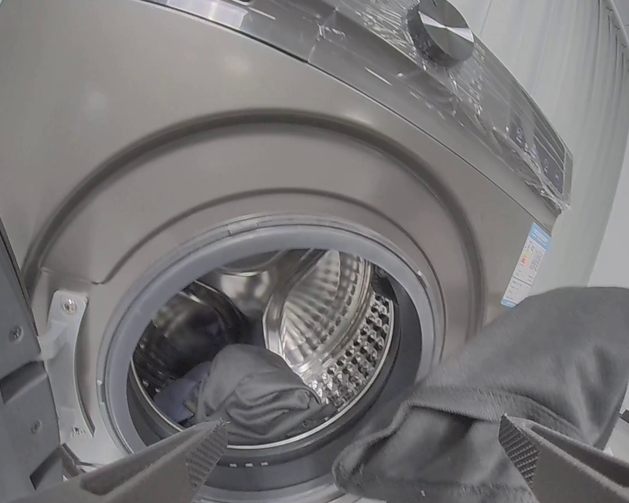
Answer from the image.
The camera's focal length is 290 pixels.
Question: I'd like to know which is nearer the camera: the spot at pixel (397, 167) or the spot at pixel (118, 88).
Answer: spot at pixel (118, 88)

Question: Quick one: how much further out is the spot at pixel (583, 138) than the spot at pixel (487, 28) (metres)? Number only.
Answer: 0.373

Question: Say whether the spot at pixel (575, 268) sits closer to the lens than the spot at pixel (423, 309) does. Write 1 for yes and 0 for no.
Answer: 0

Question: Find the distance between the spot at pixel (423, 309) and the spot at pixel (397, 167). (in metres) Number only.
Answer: 0.142

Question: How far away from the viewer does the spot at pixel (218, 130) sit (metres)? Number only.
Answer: 0.177

